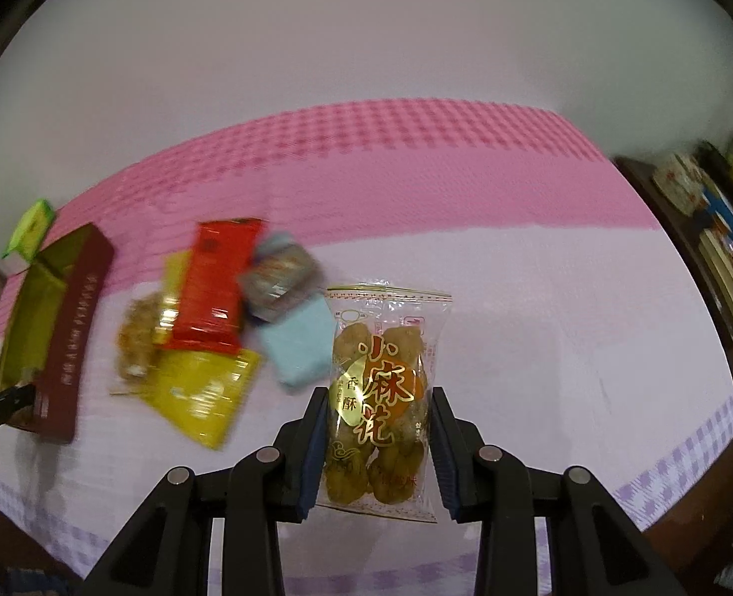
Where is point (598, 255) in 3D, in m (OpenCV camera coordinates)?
(0.220, -0.045, 0.232)

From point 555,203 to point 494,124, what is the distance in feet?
0.567

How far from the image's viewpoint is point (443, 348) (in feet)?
0.637

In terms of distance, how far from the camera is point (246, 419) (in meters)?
0.175

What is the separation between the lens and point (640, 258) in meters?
0.230

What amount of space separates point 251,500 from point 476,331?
177 millimetres

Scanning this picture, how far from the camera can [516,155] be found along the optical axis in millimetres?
314

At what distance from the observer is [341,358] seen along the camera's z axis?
0.113m

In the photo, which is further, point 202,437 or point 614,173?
point 614,173

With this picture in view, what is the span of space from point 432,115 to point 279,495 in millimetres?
442

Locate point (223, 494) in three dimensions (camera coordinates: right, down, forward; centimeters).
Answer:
(-3.8, 5.0, 6.2)

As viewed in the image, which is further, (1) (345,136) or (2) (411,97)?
(2) (411,97)

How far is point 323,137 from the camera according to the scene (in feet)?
1.124

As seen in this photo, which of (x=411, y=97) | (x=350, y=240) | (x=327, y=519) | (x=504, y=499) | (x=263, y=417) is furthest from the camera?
(x=411, y=97)

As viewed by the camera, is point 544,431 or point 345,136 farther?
point 345,136

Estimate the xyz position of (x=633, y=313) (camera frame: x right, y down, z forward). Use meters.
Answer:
(0.237, 0.009, 0.198)

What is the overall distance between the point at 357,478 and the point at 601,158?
51.3 centimetres

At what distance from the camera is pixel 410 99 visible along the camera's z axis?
0.403 m

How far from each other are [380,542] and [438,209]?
0.845ft

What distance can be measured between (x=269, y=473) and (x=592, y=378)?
0.708 ft

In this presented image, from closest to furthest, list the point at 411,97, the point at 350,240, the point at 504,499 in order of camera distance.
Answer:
the point at 504,499 → the point at 350,240 → the point at 411,97

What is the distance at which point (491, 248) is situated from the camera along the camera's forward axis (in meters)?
0.237

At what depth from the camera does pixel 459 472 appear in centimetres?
6.8
